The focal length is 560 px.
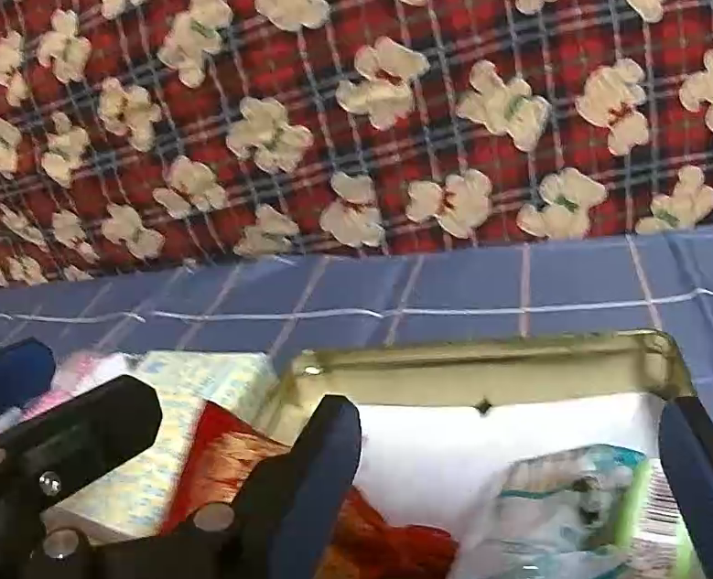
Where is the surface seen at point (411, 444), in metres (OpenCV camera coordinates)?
(0.026, 0.080, 0.284)

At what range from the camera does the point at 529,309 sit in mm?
384

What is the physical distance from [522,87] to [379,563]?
0.37 m

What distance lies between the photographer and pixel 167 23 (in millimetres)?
431

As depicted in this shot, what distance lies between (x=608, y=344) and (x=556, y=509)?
0.12 meters

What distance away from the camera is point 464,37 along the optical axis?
0.40m

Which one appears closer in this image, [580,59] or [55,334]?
[580,59]

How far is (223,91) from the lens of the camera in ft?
1.50

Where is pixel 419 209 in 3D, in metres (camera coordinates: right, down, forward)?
(0.055, -0.071, 0.491)

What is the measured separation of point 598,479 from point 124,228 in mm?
530

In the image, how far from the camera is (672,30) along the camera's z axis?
0.35 m

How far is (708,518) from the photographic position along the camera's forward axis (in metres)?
0.07

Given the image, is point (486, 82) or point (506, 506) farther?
point (486, 82)

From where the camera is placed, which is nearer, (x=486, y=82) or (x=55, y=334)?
(x=486, y=82)

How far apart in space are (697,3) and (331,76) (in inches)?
11.85

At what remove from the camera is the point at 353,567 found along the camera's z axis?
179 millimetres

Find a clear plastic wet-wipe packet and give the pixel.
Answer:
(556, 534)

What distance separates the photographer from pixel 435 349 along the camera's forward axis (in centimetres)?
28.6
